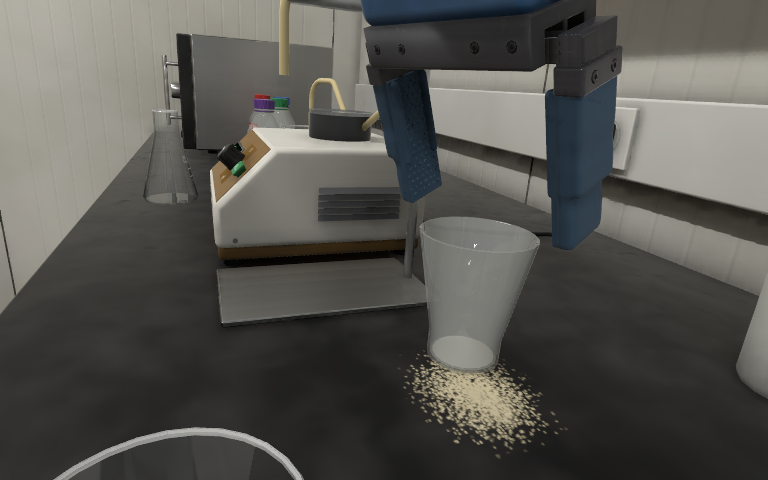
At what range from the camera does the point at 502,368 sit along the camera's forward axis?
35.2cm

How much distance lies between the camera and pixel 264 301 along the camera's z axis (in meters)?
0.42

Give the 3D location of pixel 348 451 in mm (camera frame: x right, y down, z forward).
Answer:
(-20, 119, 263)

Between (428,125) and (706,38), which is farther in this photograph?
(706,38)

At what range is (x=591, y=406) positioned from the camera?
31.6cm

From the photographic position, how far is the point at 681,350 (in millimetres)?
398

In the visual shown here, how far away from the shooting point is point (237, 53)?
1.17m

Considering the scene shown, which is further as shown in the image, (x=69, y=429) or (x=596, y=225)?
(x=69, y=429)

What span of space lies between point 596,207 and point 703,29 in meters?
0.53

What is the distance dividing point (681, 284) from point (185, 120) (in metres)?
1.11

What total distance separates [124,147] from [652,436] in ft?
5.86

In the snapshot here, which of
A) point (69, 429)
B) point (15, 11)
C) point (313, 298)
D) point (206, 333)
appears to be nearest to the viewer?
point (69, 429)

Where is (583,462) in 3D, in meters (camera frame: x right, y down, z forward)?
(0.114, 0.127, 0.267)

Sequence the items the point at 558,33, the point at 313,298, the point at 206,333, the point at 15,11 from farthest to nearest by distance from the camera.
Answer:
the point at 15,11 → the point at 313,298 → the point at 206,333 → the point at 558,33

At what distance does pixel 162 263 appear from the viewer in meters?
0.51

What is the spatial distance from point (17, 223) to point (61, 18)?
69.6 centimetres

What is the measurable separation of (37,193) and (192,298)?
61.19 inches

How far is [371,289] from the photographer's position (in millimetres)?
461

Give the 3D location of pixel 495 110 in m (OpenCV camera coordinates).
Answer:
(0.224, -0.260, 0.939)

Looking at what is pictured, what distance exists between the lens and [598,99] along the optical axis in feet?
0.61

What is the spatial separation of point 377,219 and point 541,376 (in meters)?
0.26

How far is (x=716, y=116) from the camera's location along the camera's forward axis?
0.54 metres
